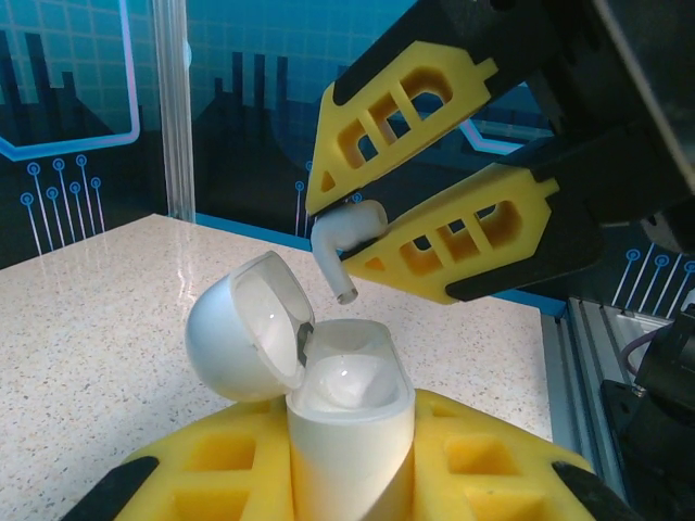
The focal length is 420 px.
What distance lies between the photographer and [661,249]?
0.583 metres

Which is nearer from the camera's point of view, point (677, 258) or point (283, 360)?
point (283, 360)

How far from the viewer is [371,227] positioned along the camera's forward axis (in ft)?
0.394

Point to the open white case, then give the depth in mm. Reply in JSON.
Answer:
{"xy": [348, 418], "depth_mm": 61}

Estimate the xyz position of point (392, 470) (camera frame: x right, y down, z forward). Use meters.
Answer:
(0.007, 0.032, 0.063)

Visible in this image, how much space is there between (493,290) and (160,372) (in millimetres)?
397

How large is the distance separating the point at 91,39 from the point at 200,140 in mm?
227

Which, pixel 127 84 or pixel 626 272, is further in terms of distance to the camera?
pixel 127 84

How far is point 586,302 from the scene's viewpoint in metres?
0.644

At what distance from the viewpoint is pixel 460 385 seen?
444 millimetres

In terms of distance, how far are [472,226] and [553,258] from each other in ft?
0.064

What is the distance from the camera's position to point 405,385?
72 millimetres

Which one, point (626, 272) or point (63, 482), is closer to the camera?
point (63, 482)

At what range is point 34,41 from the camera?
0.546 metres

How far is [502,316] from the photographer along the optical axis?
581mm

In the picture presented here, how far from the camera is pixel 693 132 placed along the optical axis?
7.8 centimetres

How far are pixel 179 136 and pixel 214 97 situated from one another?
0.101 meters

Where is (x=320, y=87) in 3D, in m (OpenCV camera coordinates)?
(-0.043, -0.278, 0.679)
